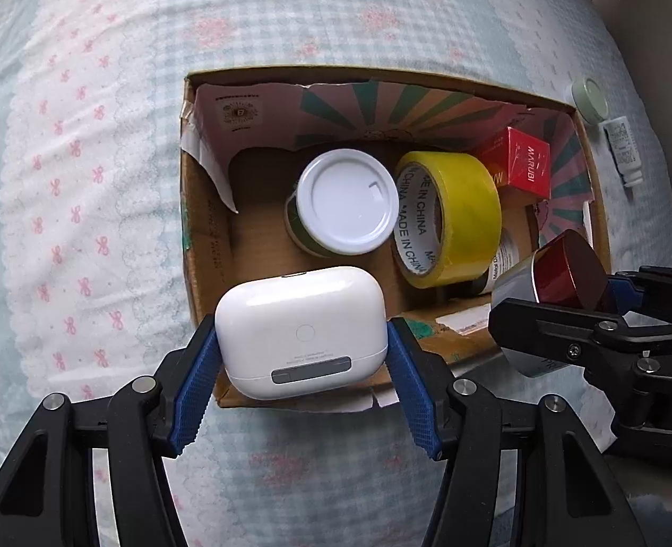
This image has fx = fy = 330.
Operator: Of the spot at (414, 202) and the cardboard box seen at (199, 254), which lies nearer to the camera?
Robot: cardboard box seen at (199, 254)
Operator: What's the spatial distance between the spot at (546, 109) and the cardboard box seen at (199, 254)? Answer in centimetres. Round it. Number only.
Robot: 28
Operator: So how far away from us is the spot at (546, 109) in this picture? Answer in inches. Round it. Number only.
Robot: 8
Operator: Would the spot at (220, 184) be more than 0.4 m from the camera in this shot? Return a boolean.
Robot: false
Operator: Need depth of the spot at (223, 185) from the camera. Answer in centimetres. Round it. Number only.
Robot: 19
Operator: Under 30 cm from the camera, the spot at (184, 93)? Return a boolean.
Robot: true
